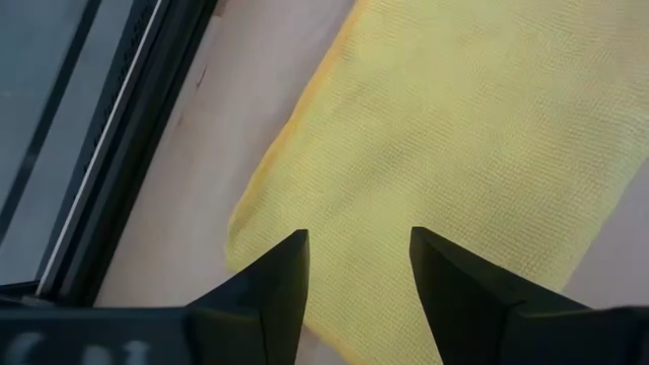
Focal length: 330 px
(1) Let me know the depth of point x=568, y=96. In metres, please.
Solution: 0.150m.
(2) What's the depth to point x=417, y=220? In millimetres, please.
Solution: 158mm.
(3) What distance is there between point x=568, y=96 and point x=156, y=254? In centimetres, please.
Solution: 22.9cm.
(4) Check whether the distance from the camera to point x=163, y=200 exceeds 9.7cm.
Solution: Yep.
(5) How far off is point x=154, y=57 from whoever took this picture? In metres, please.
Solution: 0.188m.
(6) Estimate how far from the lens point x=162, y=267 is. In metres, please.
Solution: 0.189m.
